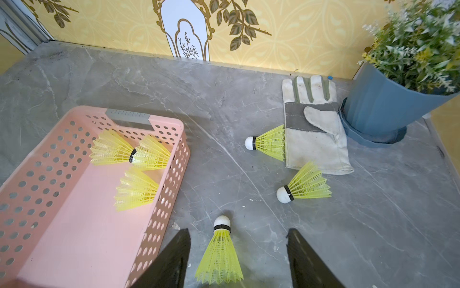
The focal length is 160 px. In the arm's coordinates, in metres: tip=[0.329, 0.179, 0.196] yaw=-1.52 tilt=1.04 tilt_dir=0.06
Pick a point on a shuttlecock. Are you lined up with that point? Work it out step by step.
Shuttlecock: at (220, 257)
Going straight down, the gripper lands at: (237, 250)
Gap right in the image: about -0.022 m
Gap up in the image: about -0.009 m
Image right, in the arm's axes = (cos(yaw), sin(yaw)) = (cos(-1.52), sin(-1.52)) = (0.051, -0.999)
Image up, in the arm's axes = (-sin(yaw), cos(yaw)) = (0.999, 0.051)
Move = gap right * image right + gap up * image up = -0.022 * (0.051, -0.999) + (-0.009) * (0.999, 0.051) = (-0.010, 0.022) m
New position = tip + move = (0.329, 0.179) + (-0.010, 0.022) = (0.319, 0.201) m
Length of the move = sqrt((-0.010)^2 + 0.022^2) = 0.024 m
Lined up (within 0.02 m)? 0.024 >= 0.02, so no
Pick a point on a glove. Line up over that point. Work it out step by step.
Glove: at (313, 134)
Going straight down, the gripper lands at: (237, 250)
Gap right in the image: about 0.169 m
Gap up in the image: about 0.207 m
Image right, in the arm's axes = (cos(yaw), sin(yaw)) = (cos(-1.52), sin(-1.52)) = (0.051, -0.999)
Image up, in the arm's axes = (-sin(yaw), cos(yaw)) = (0.999, 0.051)
Move = gap right * image right + gap up * image up = 0.169 * (0.051, -0.999) + 0.207 * (0.999, 0.051) = (0.215, -0.158) m
New position = tip + move = (0.329, 0.179) + (0.215, -0.158) = (0.544, 0.021) m
Length of the move = sqrt(0.215^2 + (-0.158)^2) = 0.267 m
Already lined up (within 0.02 m)? 0.267 >= 0.02, so no
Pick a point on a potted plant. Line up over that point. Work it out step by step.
Potted plant: at (378, 112)
Going straight down, the gripper lands at: (237, 250)
Gap right in the image: about 0.258 m
Gap up in the image: about 0.202 m
Image right, in the arm's axes = (cos(yaw), sin(yaw)) = (cos(-1.52), sin(-1.52)) = (0.051, -0.999)
Image up, in the arm's axes = (-sin(yaw), cos(yaw)) = (0.999, 0.051)
Move = gap right * image right + gap up * image up = 0.258 * (0.051, -0.999) + 0.202 * (0.999, 0.051) = (0.215, -0.247) m
New position = tip + move = (0.329, 0.179) + (0.215, -0.247) = (0.544, -0.068) m
Length of the move = sqrt(0.215^2 + (-0.247)^2) = 0.327 m
Already lined up (within 0.02 m)? 0.327 >= 0.02, so no
